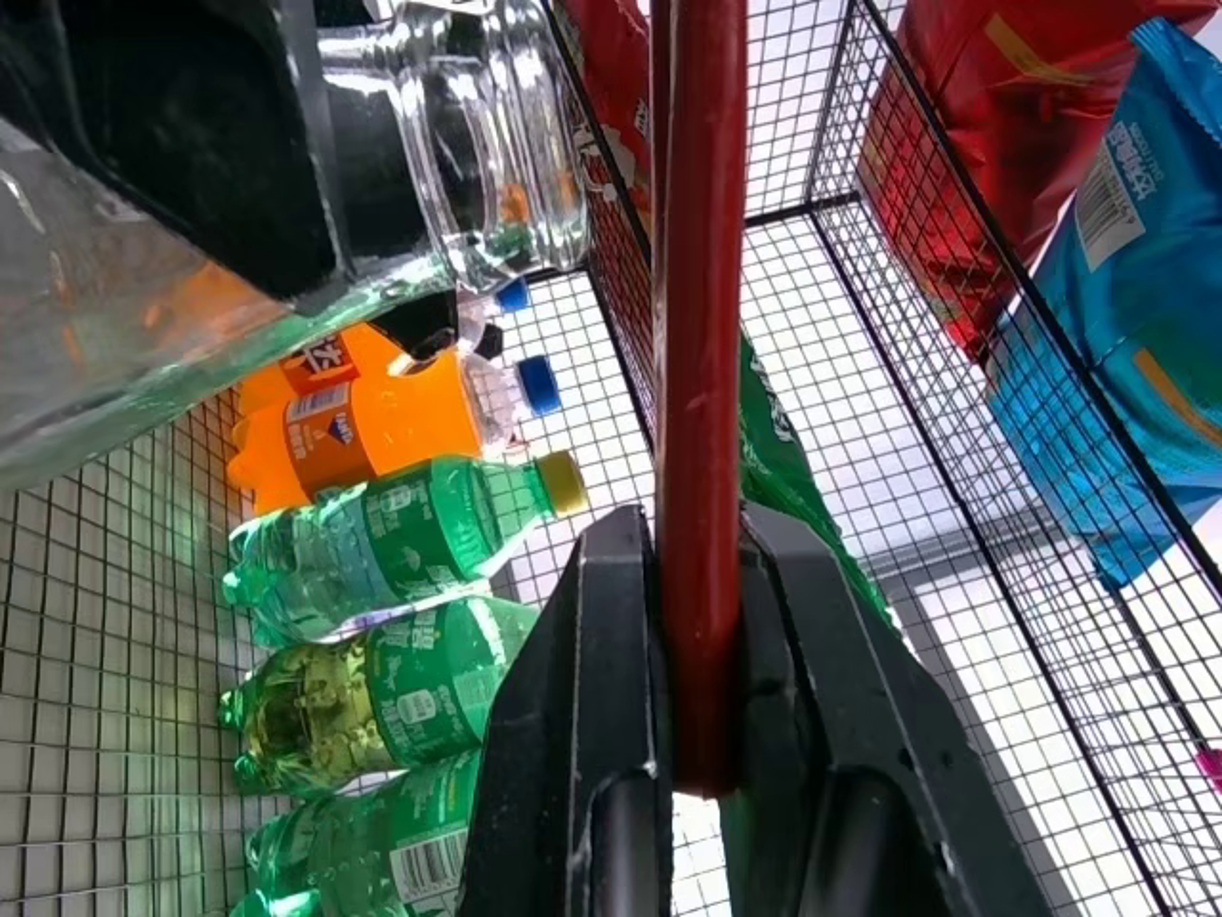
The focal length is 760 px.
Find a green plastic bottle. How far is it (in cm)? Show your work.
Pixel: (417, 533)
Opposite edges: (228, 598), (582, 481)
Apparent size = sqrt((582 - 228)**2 + (598 - 481)**2) = 373 px
Real size ~ 16.1 cm
Depth = focal length * real size / apparent size = 760 * 16.1 / 373 = 32.8 cm
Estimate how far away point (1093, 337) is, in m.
0.296
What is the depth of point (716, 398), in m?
0.066
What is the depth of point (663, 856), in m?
0.061
